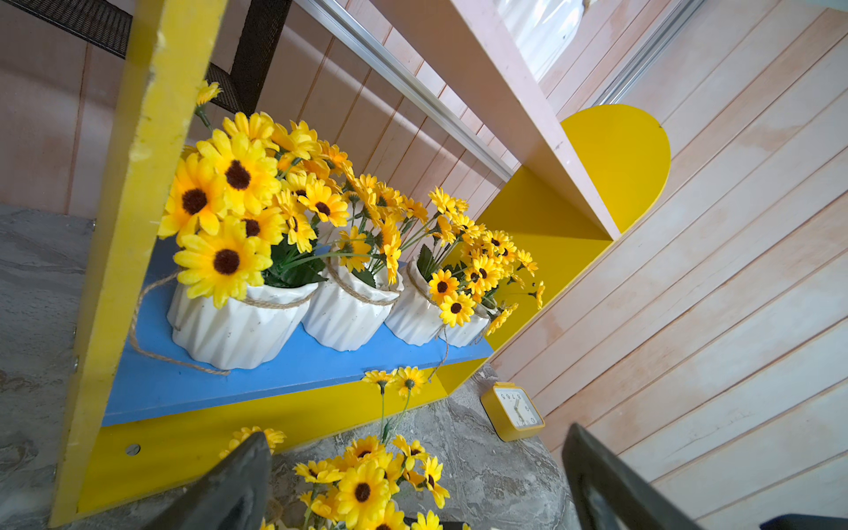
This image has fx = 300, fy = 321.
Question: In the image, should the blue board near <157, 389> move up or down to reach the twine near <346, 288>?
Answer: Up.

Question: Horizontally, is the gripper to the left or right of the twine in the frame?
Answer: Right.

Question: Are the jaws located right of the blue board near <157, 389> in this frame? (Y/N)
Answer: Y.

